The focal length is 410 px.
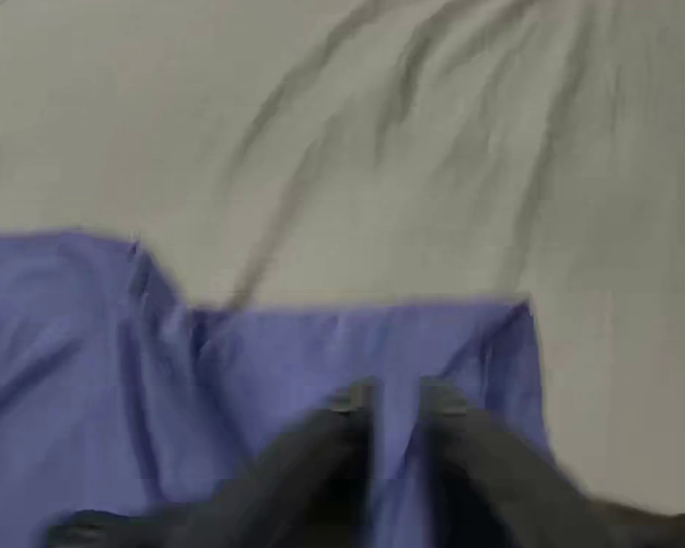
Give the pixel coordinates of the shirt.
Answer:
(61, 357)

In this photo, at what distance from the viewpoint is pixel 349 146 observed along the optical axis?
25.6cm

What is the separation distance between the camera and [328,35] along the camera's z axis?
30.6 centimetres

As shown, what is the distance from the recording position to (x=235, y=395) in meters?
0.223

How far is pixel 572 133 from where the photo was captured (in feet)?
0.748

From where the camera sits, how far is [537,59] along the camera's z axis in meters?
0.257

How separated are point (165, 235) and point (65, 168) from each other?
0.156m

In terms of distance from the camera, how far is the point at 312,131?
267mm

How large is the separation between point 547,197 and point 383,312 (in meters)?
0.116

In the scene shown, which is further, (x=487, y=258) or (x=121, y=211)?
(x=121, y=211)

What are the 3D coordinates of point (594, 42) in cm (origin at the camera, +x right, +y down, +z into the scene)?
(20.4, -18.3, 25.4)

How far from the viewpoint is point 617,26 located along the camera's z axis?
25.8 cm

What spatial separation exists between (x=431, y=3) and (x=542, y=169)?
0.199 metres

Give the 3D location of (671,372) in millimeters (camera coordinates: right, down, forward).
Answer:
(165, 60, 165)

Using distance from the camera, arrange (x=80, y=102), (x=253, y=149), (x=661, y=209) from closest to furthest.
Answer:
(x=661, y=209), (x=253, y=149), (x=80, y=102)

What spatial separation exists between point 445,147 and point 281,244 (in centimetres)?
11.7

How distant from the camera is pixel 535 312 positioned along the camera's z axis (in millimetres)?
195

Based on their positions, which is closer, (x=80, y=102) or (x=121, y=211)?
(x=121, y=211)
